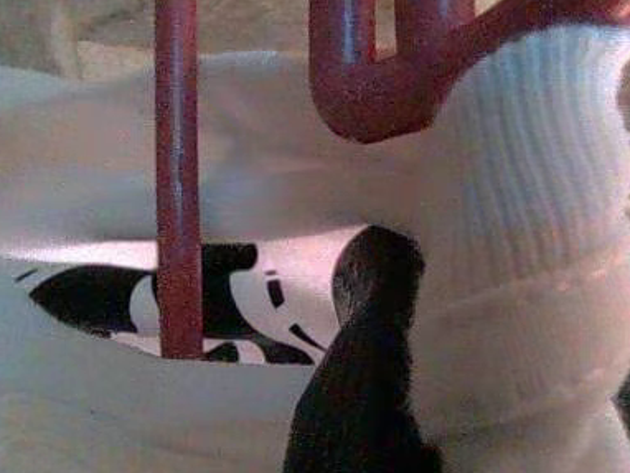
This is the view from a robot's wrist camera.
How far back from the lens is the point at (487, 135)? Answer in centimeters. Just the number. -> 5.9
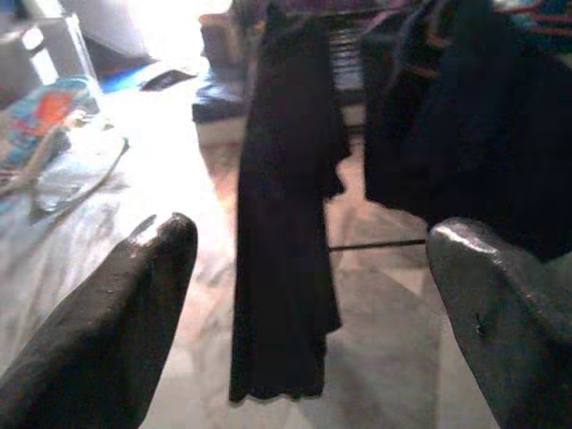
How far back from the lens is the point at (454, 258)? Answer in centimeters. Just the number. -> 8.6
